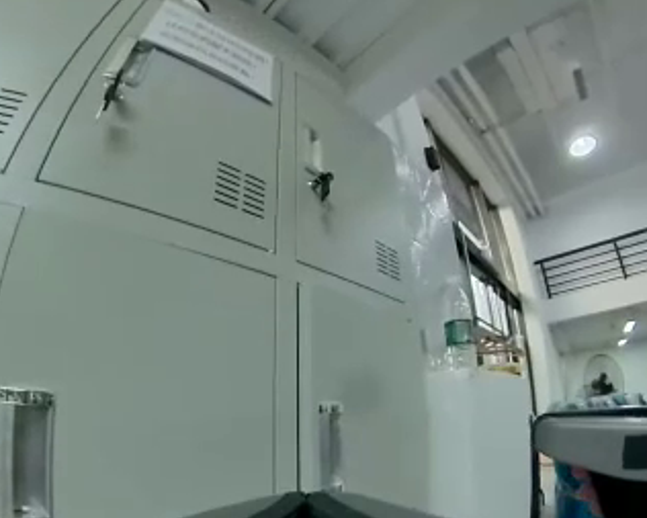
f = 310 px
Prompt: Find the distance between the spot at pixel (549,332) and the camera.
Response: I'd say 504.0 centimeters.

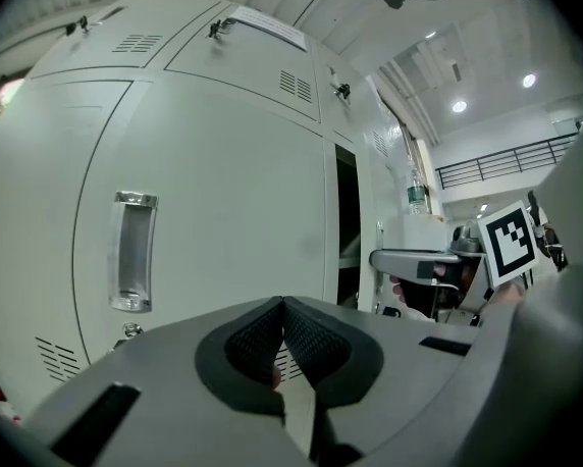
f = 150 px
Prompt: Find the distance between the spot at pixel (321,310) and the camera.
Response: I'd say 8.9 centimeters.

